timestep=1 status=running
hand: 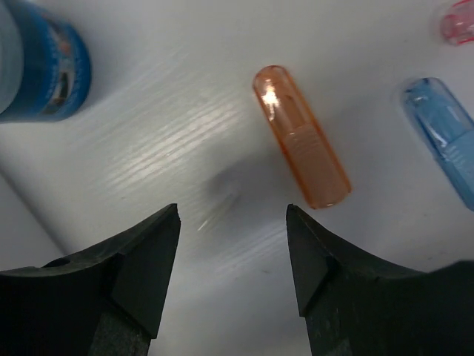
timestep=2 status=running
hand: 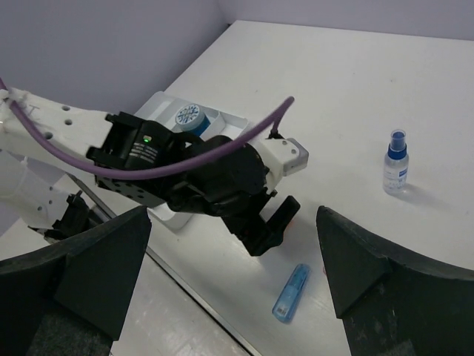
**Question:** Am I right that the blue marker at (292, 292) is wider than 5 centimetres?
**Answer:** no

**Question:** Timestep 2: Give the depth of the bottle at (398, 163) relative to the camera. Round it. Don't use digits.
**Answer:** thirty-nine centimetres

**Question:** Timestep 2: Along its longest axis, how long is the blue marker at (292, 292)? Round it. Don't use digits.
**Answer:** nine centimetres

